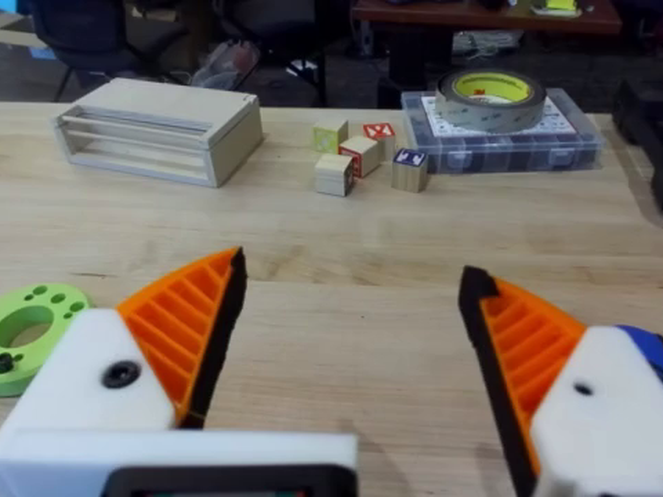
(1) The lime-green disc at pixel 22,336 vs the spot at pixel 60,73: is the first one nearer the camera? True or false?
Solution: true
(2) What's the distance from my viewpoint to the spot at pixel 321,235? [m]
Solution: approx. 0.447 m
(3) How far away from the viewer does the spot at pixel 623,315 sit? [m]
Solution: approx. 0.366 m
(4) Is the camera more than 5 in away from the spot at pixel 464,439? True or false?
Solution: true
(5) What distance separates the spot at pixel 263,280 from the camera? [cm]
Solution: approx. 40.7 cm
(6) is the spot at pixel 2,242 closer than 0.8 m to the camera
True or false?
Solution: true
